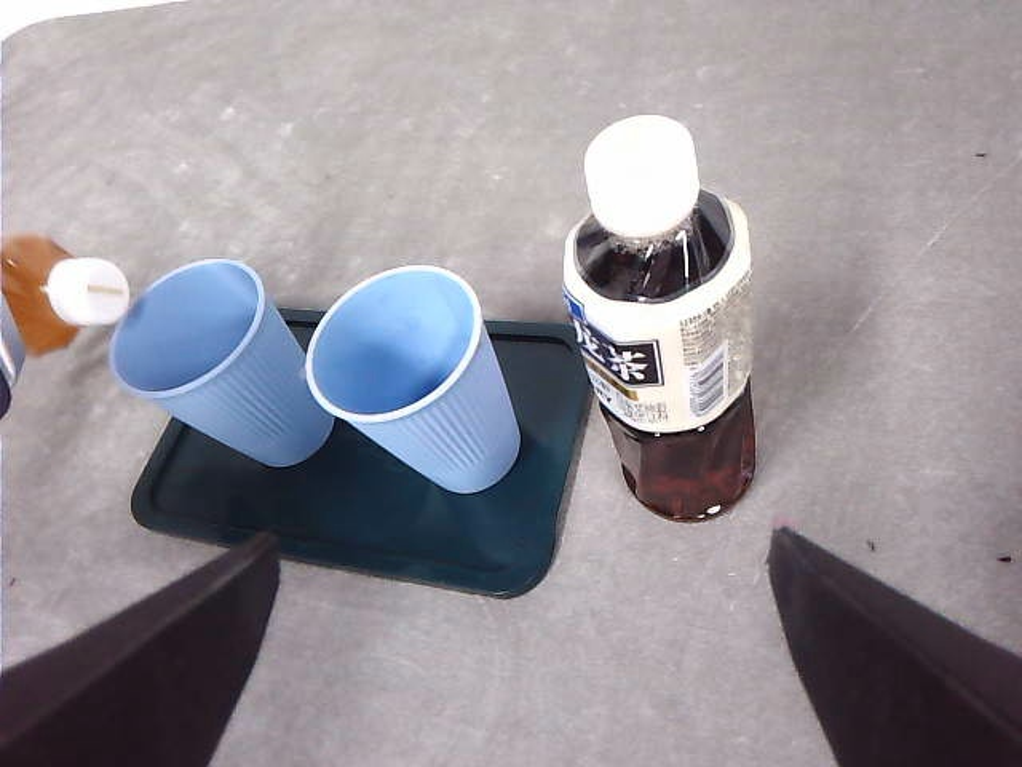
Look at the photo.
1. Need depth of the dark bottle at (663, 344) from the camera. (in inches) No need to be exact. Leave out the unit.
9
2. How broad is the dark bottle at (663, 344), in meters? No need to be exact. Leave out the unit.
0.06
